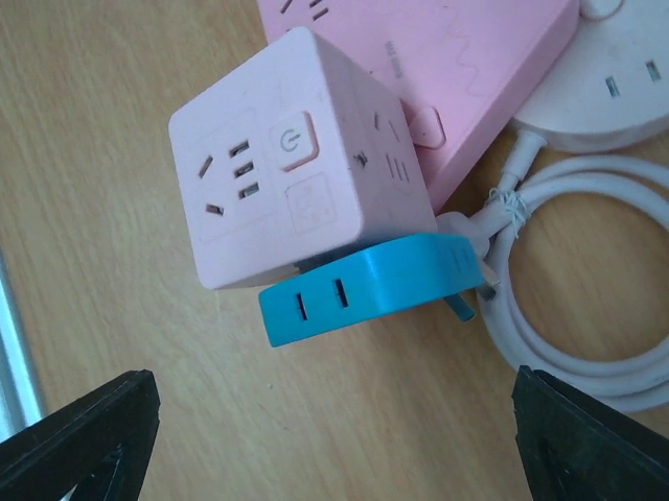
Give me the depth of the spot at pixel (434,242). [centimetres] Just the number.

10.6

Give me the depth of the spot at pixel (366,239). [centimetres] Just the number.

10.4

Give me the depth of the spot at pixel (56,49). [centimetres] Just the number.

23.6

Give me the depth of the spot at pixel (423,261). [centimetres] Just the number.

10.1

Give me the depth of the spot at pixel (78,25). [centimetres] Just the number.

23.6

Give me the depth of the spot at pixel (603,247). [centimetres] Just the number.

18.0

